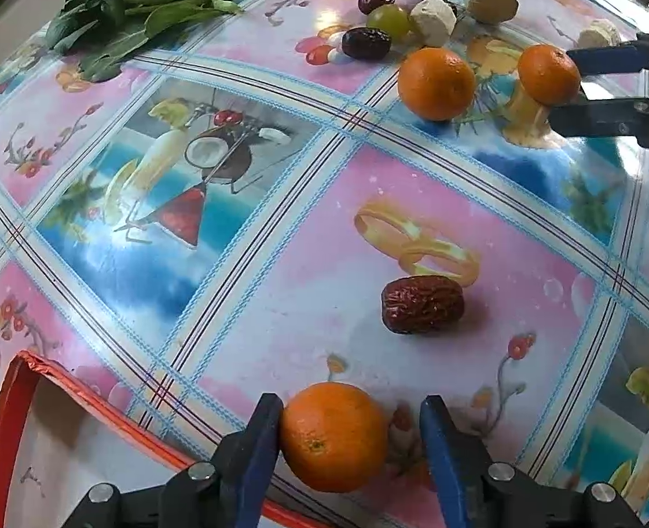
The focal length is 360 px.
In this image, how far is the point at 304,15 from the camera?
192 mm

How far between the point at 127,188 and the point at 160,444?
0.125m

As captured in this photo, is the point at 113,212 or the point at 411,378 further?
the point at 113,212

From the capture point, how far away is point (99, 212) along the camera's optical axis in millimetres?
156

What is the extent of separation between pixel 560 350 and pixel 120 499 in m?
0.150

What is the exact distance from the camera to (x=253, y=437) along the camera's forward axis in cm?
8.6

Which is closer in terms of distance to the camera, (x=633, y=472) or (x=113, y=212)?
(x=633, y=472)

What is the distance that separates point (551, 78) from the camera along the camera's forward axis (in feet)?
0.431

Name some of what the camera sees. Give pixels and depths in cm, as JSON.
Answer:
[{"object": "red date", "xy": [422, 305], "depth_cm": 10.9}, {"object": "small orange", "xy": [333, 437], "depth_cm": 8.8}]

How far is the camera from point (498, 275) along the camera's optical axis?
0.408 ft

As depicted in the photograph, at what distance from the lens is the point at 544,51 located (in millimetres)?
131

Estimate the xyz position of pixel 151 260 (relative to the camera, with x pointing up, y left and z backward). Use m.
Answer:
(0.003, 0.075, -0.143)

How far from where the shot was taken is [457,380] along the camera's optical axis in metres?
0.114

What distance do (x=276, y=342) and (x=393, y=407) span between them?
0.048 meters

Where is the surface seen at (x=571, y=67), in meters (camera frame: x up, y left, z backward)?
(0.104, -0.118, -0.127)

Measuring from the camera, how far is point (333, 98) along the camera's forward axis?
0.526ft

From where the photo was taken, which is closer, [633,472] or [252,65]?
[633,472]

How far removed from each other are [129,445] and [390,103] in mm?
184
